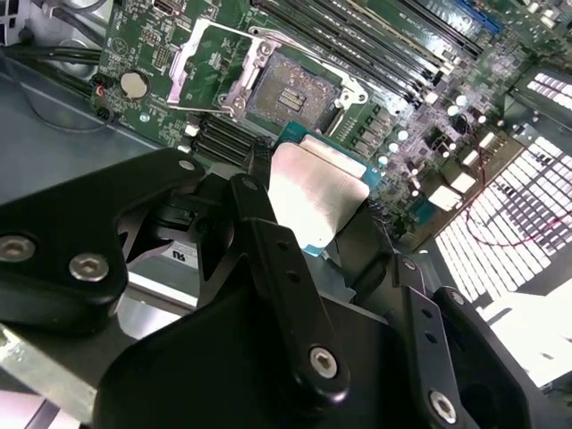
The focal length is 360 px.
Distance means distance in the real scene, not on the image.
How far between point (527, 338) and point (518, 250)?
1.085ft

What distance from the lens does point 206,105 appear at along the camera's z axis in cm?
28.7

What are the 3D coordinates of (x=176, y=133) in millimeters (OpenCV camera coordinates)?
(-92, -67, 302)

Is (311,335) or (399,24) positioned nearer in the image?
(311,335)

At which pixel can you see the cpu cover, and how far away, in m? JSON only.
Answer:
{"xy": [204, 65], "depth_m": 0.270}

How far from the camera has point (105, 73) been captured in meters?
0.276

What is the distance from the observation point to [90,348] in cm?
5.9

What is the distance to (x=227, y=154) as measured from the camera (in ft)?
1.011

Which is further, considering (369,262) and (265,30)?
(265,30)

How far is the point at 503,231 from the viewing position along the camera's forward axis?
0.247m

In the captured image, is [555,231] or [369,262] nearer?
[369,262]

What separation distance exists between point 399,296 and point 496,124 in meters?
0.247

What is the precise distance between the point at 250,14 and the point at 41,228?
0.235 meters

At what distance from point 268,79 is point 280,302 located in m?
0.233

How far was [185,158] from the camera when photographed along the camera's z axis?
10.6 centimetres

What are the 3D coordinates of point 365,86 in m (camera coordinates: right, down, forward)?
(0.063, -0.097, 0.273)

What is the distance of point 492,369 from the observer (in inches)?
3.49

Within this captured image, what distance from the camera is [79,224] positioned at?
0.068m
